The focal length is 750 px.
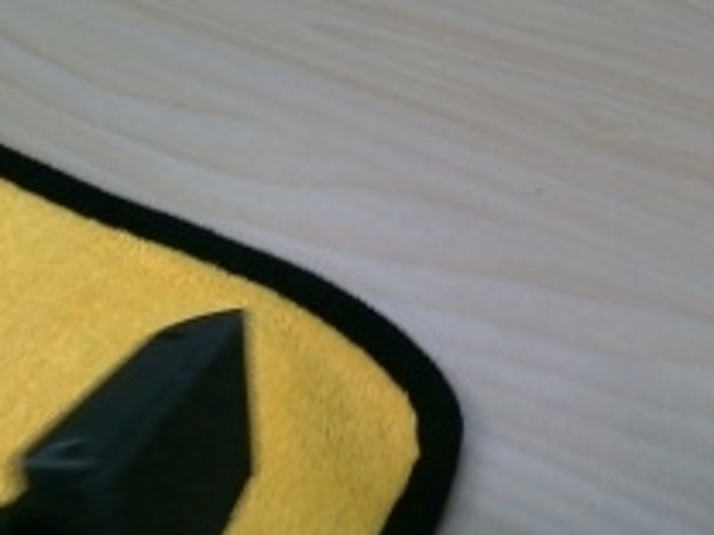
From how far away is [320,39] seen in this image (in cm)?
25.1

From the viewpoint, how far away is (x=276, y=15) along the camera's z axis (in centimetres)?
26.2

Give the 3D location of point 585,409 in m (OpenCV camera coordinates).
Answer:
(0.049, 0.031, 0.156)

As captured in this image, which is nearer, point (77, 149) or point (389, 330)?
point (389, 330)

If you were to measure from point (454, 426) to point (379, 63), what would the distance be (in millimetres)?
132

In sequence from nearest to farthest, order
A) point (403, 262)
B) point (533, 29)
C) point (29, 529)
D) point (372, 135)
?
point (29, 529)
point (403, 262)
point (372, 135)
point (533, 29)

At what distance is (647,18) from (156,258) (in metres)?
0.172

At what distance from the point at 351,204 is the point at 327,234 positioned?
0.012 meters

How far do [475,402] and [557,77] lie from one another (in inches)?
4.54

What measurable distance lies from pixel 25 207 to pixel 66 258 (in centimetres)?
2.5

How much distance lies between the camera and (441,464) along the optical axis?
0.482 ft

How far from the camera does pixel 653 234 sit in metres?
0.183

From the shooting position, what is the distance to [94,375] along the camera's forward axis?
0.173m

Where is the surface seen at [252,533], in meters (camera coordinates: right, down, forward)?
(-0.020, 0.051, 0.146)

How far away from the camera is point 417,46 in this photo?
243mm

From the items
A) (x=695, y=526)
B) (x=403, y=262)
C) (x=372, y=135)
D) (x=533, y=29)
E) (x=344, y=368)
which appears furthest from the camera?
(x=533, y=29)

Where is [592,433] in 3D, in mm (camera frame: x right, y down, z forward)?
(50, 35, 152)

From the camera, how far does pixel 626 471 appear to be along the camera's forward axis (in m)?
0.146

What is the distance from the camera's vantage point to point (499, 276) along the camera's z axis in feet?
0.594

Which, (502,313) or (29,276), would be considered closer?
(502,313)

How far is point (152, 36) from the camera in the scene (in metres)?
0.262

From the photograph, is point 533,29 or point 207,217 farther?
point 533,29

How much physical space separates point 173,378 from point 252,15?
8.21 inches
